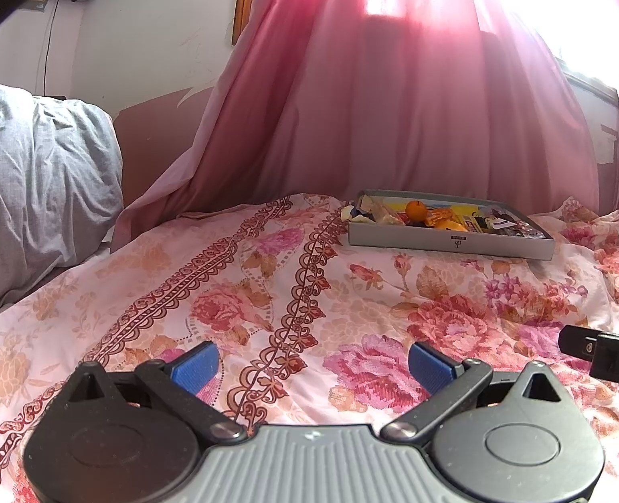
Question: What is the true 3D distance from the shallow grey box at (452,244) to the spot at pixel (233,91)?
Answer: around 519 mm

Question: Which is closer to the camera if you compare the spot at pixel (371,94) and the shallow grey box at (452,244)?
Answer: the shallow grey box at (452,244)

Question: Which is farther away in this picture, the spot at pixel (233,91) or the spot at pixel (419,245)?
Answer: the spot at pixel (233,91)

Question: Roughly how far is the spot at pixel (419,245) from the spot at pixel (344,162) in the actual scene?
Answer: around 410 mm

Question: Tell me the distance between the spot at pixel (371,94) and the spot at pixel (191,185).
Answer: around 503 mm

